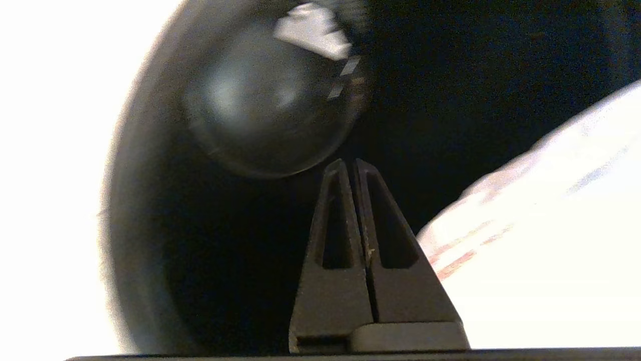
### Pixel (270, 117) is how far from pixel (29, 159)? I need it in cm. A rough figure will do.
24 cm

### How far would I have to move to get from pixel (20, 93) to pixel (261, 109) in a straight line? I need it in cm. A rough figure will do.
22 cm

### So how far is pixel (301, 160) from pixel (23, 79)? I need it in cm. A rough figure will do.
27 cm

### Along the viewing direction, how far away is pixel (23, 79)? I need it in cm. A rough figure will do.
31 cm

